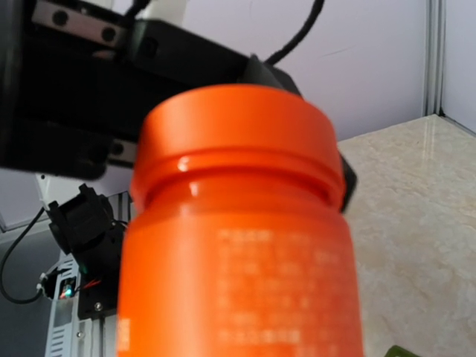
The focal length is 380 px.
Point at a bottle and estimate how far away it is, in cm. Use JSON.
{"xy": [239, 268], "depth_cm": 5.8}
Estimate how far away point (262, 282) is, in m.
0.06
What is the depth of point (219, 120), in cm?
7.0
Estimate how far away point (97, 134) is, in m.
0.14
